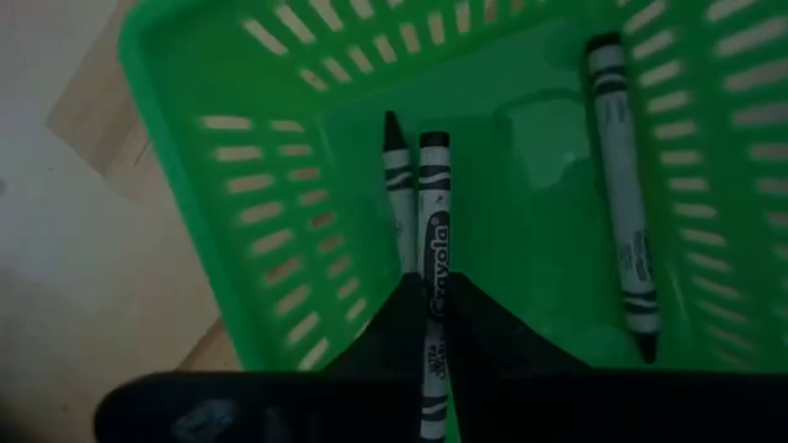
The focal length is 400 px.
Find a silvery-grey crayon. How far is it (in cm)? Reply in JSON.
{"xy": [606, 49], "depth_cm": 10.0}
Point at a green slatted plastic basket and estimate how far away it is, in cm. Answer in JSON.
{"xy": [269, 79], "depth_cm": 9.8}
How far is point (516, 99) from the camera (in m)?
0.113
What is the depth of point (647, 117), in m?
0.103
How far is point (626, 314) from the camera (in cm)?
11.3
